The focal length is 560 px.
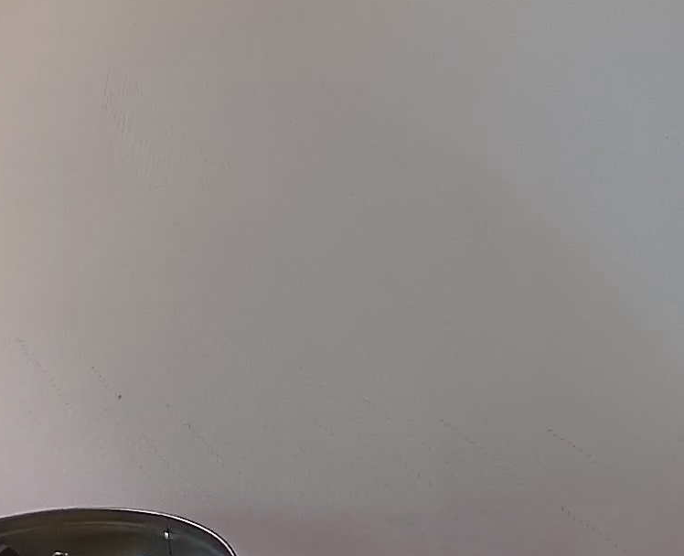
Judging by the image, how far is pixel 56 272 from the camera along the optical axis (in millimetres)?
449

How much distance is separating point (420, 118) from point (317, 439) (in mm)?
242

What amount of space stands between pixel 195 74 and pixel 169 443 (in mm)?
291

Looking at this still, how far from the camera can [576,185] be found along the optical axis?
1.231ft

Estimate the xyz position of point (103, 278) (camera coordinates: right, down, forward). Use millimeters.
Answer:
(-195, -10, 438)

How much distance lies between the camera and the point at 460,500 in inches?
15.00

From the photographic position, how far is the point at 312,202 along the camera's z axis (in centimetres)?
40.7

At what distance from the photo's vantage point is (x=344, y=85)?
1.335ft

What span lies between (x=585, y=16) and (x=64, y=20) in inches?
17.88

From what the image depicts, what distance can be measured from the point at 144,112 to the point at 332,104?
0.513 feet

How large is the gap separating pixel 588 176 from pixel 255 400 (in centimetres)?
28.9

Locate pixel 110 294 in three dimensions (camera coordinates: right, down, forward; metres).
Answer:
(-0.189, 0.003, 0.437)

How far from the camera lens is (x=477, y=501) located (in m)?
0.379

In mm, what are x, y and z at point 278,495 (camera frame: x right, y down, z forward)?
(-52, 160, 405)

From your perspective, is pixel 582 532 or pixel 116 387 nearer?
pixel 582 532

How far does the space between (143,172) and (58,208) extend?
89mm

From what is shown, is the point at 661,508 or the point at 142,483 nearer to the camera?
the point at 661,508

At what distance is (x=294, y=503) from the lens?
1.322 ft

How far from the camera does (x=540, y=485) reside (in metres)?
0.371

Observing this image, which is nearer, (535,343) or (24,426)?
(535,343)

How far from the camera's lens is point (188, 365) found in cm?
42.1
